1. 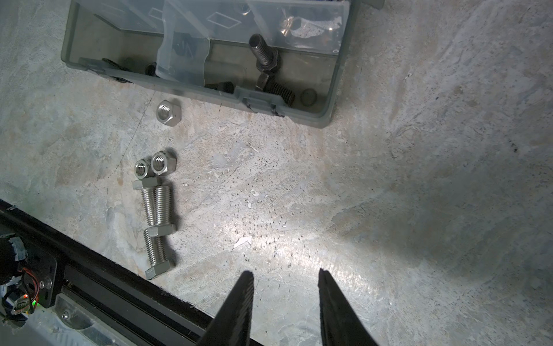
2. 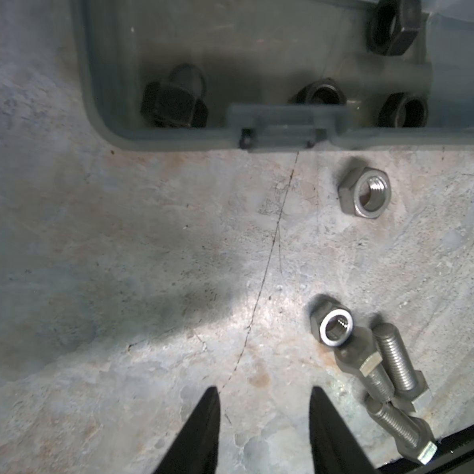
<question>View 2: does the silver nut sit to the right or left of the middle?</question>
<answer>Right</answer>
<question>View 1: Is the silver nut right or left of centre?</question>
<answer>Left</answer>
